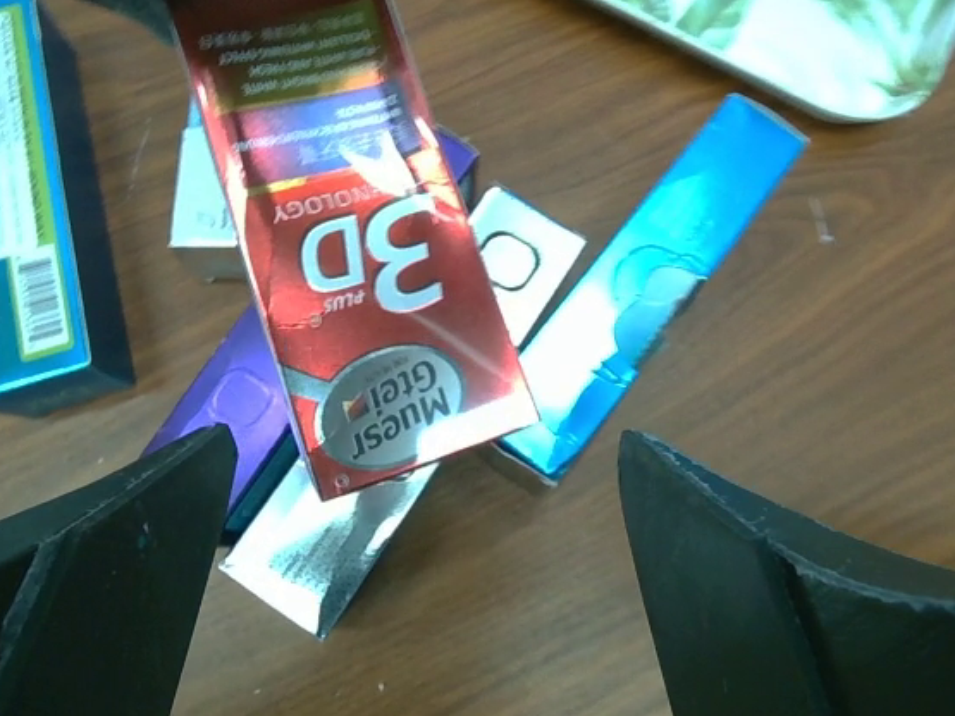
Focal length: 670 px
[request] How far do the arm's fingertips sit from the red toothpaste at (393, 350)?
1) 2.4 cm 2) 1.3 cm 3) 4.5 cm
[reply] 1
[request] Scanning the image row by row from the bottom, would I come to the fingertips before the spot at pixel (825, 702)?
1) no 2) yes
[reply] 1
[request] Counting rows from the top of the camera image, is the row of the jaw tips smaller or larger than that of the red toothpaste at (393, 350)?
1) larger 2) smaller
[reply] 1
